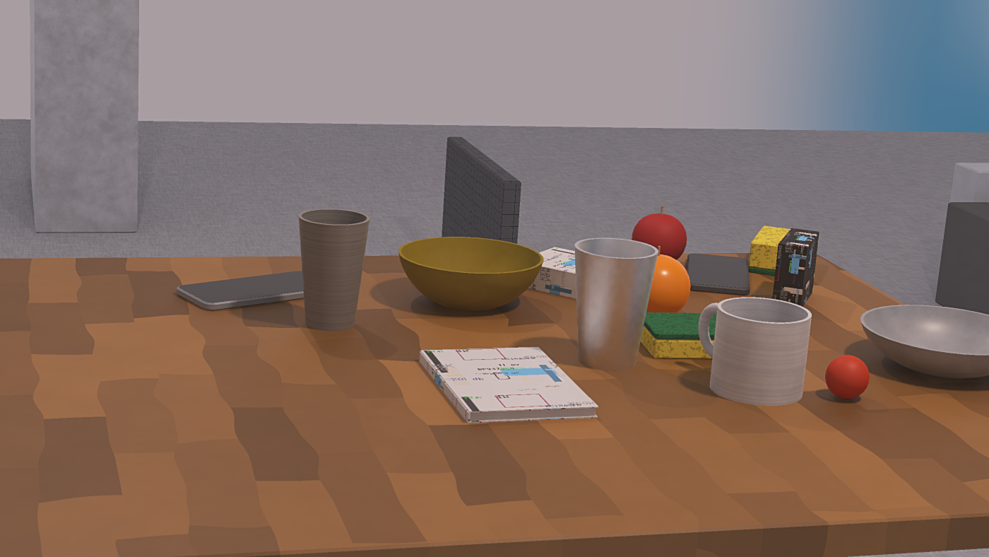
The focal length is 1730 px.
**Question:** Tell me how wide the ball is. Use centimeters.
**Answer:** 4cm

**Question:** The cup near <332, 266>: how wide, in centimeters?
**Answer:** 6cm

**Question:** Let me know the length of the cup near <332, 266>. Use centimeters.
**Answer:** 12cm

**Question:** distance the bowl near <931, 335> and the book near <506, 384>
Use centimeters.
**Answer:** 49cm

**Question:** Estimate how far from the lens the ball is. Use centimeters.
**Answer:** 157cm

